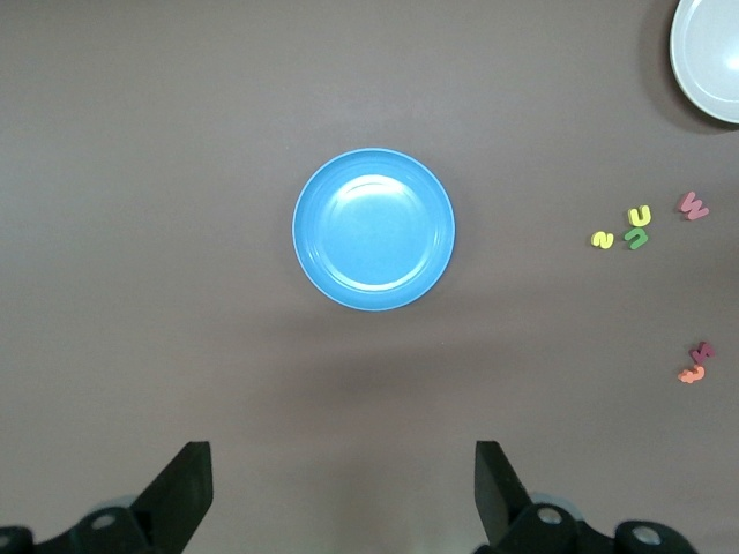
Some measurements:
- How far from the tips of my gripper is the blue plate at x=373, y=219? No need to be exact.
- 42 cm.
